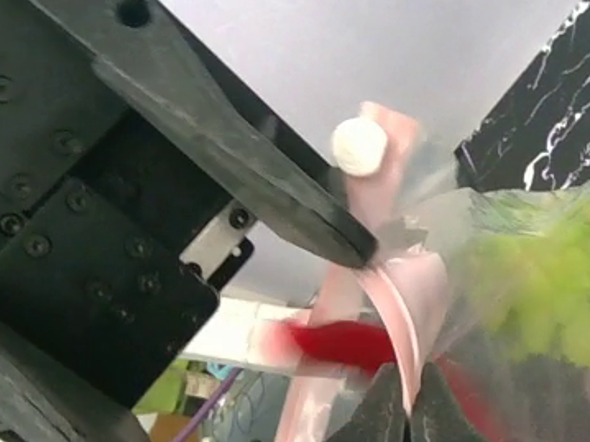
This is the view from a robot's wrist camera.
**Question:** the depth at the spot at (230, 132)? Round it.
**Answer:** approx. 15 cm

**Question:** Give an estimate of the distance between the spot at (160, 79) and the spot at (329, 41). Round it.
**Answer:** approx. 59 cm

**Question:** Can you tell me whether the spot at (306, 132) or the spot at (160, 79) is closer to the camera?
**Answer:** the spot at (160, 79)

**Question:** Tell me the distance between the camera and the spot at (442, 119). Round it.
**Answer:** approx. 80 cm

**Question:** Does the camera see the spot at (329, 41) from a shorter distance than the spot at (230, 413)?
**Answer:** yep

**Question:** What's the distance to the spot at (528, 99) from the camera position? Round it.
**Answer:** approx. 70 cm

